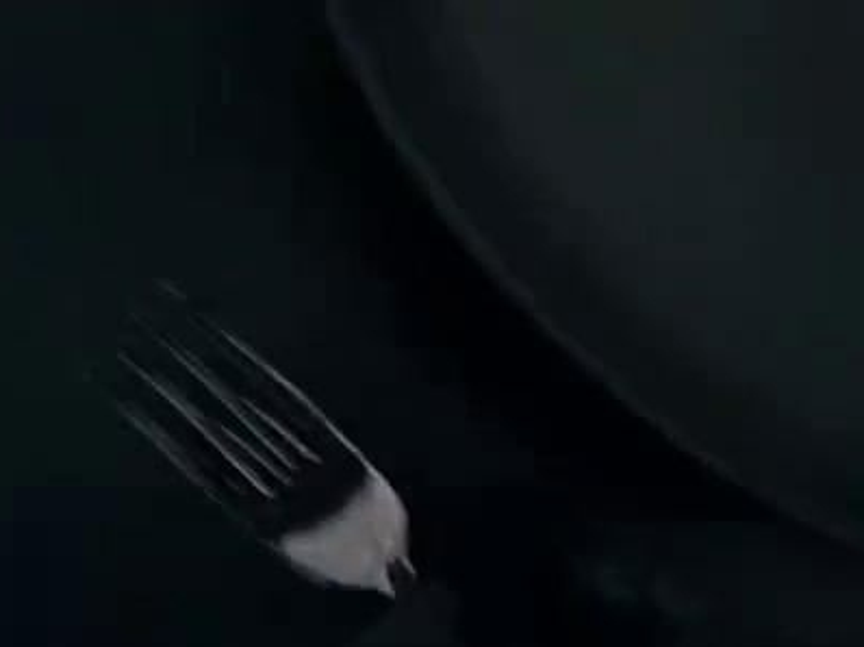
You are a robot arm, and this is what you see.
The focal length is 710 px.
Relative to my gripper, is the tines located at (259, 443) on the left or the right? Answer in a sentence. The lateral correction needed for the tines located at (259, 443) is to the left.
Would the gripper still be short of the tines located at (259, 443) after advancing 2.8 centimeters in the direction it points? no
